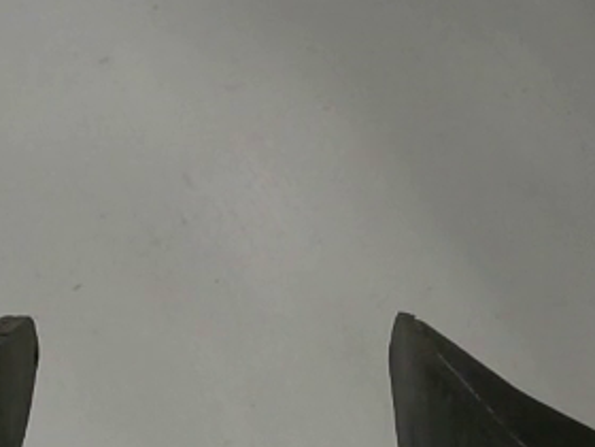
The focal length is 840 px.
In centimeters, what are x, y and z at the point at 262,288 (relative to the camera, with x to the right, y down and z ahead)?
(-1.7, 3.1, 39.8)

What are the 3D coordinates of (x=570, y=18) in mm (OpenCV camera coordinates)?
(142, -107, 445)

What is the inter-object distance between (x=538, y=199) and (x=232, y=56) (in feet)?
0.61

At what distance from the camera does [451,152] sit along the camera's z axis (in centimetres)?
41.8

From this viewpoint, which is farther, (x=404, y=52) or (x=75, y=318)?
(x=404, y=52)

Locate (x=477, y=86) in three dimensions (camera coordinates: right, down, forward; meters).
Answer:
(0.091, -0.070, 0.434)

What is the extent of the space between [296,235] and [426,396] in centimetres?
28.4

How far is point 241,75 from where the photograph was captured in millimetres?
462

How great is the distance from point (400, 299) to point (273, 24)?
183 millimetres

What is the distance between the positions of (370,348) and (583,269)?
0.331ft

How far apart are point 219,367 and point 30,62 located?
0.23 m

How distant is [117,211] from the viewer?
432 millimetres

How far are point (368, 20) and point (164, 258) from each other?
17.5 cm

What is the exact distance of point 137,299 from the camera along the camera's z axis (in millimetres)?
406

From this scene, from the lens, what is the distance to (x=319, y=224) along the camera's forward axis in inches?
16.15

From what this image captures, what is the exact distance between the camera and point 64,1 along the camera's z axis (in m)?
0.51

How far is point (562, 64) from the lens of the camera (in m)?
0.43

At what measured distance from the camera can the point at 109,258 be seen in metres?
0.42

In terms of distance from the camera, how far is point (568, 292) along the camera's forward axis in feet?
1.23
